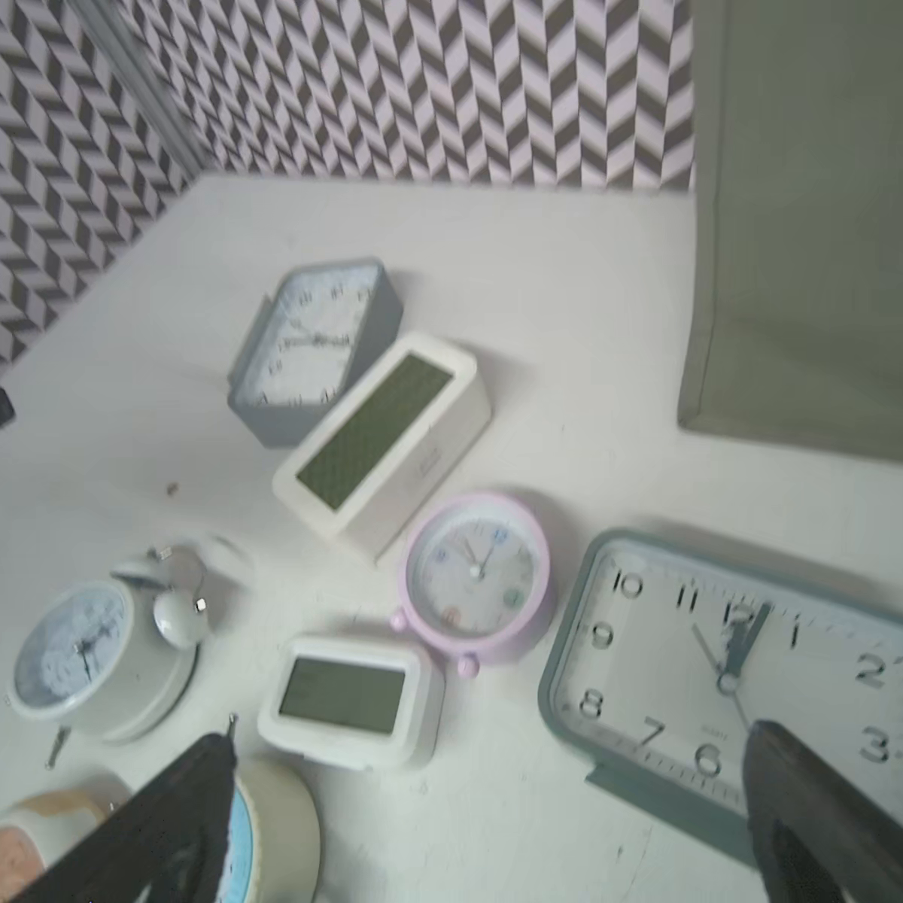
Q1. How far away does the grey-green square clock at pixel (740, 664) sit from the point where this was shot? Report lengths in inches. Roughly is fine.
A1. 9 inches or so.

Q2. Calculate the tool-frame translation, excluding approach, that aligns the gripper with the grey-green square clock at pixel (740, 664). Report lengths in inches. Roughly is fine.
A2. The gripper should go 5 inches right and 3 inches down.

